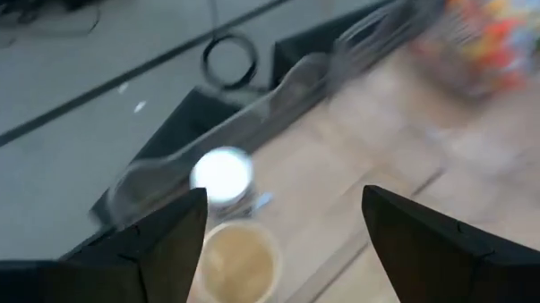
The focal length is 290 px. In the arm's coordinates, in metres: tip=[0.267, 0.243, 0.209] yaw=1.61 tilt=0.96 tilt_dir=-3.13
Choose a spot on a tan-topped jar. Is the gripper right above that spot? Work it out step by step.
Tan-topped jar: pixel (235, 260)
Going straight down, the gripper lands at: (265, 261)
Error right in the picture ≈ -0.020 m
Error up in the picture ≈ 0.003 m
Picture right, in the arm's axes = (cos(yaw), sin(yaw)) = (cos(1.61), sin(1.61)) = (-0.039, 0.999)
Picture up, in the arm's axes = (-sin(yaw), cos(yaw)) = (-0.999, -0.039)
Move = error right × picture right + error up × picture up = -0.020 × (-0.039, 0.999) + 0.003 × (-0.999, -0.039) = (-0.002, -0.020) m
Target = tip + move = (0.267, 0.243) + (-0.002, -0.020) = (0.265, 0.223) m
Length of the move = √((-0.002)² + (-0.020)²) = 0.02010 m
Lined up (within 0.02 m)? 0.02010 ≥ 0.02, so no
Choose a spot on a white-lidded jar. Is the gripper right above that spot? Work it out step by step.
White-lidded jar: pixel (222, 173)
Going straight down, the gripper lands at: (265, 261)
Error right in the picture ≈ -0.032 m
Error up in the picture ≈ 0.065 m
Picture right, in the arm's axes = (cos(yaw), sin(yaw)) = (cos(1.61), sin(1.61)) = (-0.039, 0.999)
Picture up, in the arm's axes = (-sin(yaw), cos(yaw)) = (-0.999, -0.039)
Move = error right × picture right + error up × picture up = -0.032 × (-0.039, 0.999) + 0.065 × (-0.999, -0.039) = (-0.064, -0.035) m
Target = tip + move = (0.267, 0.243) + (-0.064, -0.035) = (0.203, 0.208) m
Length of the move = √((-0.064)² + (-0.035)²) = 0.073 m
Lined up (within 0.02 m)? 0.073 ≥ 0.02, so no
